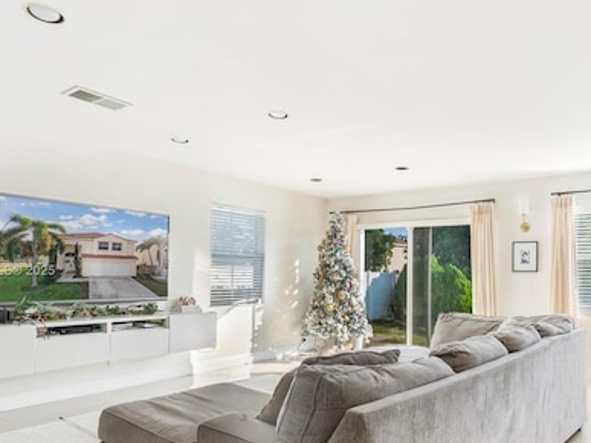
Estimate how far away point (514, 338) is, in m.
2.785
